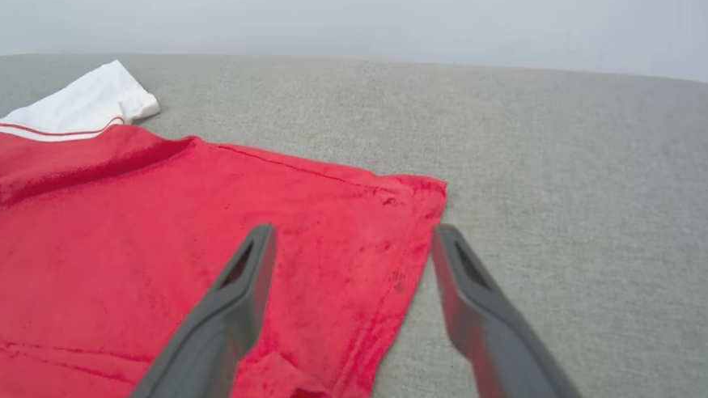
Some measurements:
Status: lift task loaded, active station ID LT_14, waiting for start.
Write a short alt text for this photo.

A robot gripper's two dark fingers reach over fabric spread on a grey textured surface.

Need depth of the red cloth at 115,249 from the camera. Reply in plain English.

Approximately 25.0 cm.

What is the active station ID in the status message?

LT_14

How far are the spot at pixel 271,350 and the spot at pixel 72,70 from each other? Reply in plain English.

Around 46.4 cm.

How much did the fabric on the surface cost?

Can't tell from the photo.

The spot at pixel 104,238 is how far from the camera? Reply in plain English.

Its depth is about 25.7 cm.

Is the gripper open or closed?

The gripper is open, with a clear gap between its two fingers.

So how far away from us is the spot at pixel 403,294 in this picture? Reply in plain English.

Estimated at 21.8 cm.

